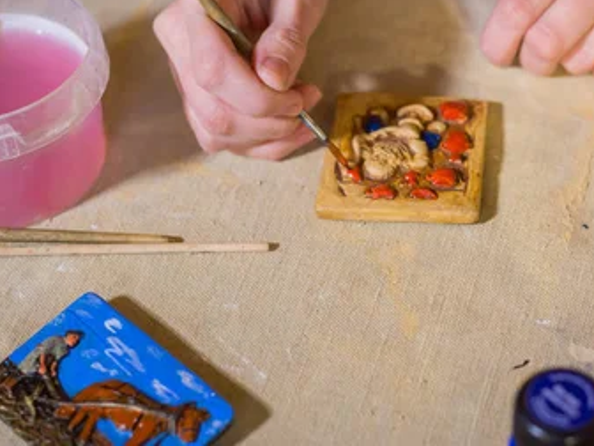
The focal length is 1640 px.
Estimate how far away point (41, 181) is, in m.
0.596
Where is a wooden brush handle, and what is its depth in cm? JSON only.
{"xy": [22, 236], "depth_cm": 59.0}
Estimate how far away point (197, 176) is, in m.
0.617
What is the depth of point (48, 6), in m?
0.632
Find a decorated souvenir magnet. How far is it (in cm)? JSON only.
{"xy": [405, 160], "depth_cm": 60.5}
